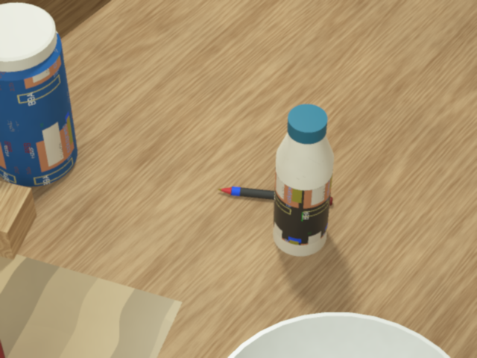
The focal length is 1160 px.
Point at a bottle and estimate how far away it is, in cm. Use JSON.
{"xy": [302, 183], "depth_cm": 89.1}
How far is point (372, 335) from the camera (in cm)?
84.0
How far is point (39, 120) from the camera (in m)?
0.947
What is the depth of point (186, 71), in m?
1.106
